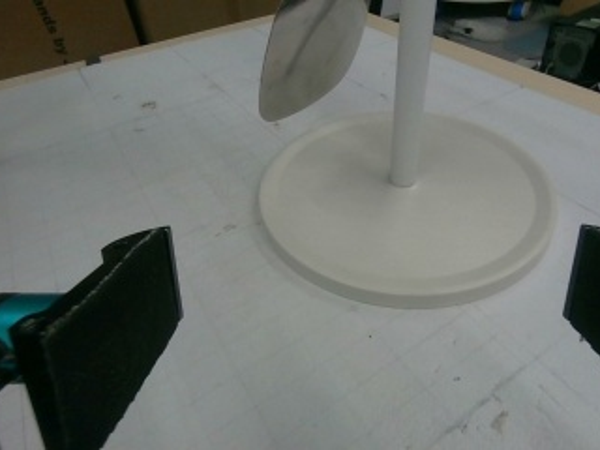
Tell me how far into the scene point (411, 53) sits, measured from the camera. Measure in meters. 0.227 m.
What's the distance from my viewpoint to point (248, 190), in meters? 0.322 m.
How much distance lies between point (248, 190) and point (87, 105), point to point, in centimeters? 27.2 cm.
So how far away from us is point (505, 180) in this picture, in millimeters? 279 mm.
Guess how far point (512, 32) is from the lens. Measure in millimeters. 2512 mm.
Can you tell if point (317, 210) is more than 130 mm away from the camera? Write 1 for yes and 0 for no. 1
